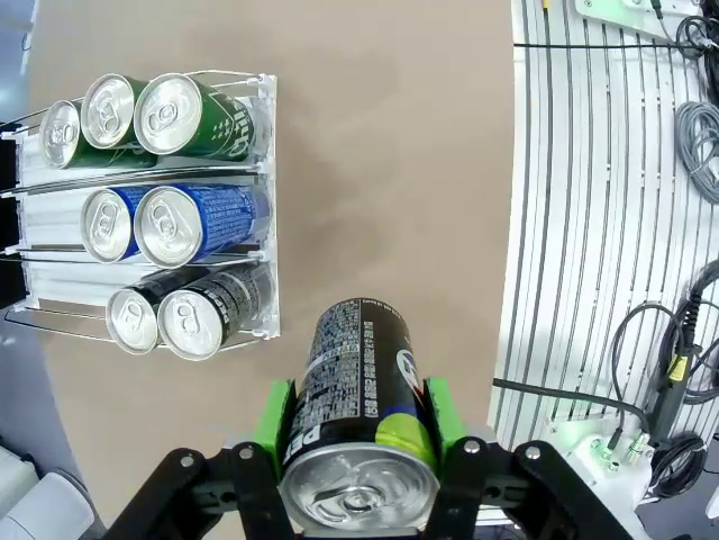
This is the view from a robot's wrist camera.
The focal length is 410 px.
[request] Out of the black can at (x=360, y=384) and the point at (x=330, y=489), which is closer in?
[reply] the point at (x=330, y=489)
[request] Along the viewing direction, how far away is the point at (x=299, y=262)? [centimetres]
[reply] ~37.8 cm
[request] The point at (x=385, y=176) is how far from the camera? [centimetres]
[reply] ~35.4 cm
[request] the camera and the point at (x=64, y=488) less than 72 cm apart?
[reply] no
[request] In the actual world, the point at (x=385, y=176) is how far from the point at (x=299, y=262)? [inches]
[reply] ~4.5 in
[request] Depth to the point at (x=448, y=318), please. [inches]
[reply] ~14.8 in
